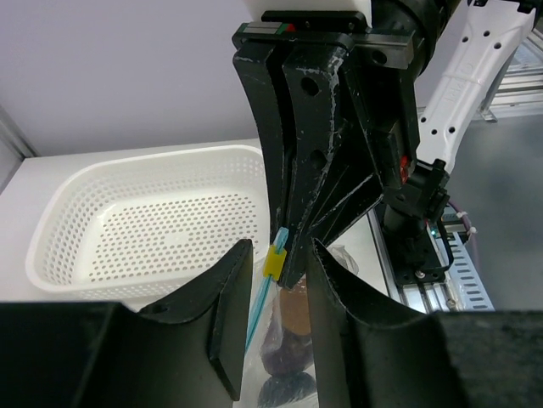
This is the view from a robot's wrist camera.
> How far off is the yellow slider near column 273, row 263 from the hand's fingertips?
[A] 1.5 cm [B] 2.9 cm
[A] 1.5 cm
